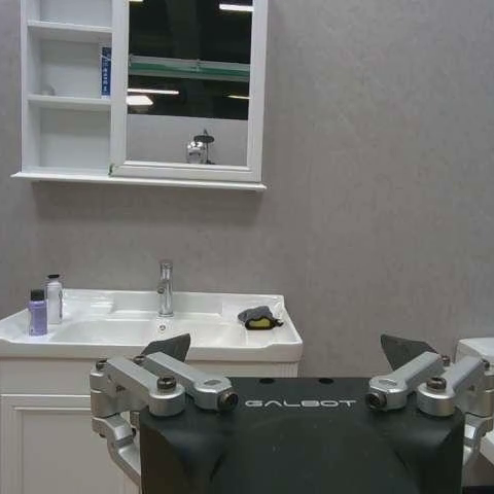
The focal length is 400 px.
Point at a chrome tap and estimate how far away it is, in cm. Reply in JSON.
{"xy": [165, 285], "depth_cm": 128.8}
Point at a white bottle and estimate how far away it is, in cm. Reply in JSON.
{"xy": [53, 288], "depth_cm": 118.0}
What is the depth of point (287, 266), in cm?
145.5
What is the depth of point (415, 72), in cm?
142.4
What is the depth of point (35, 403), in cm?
96.5
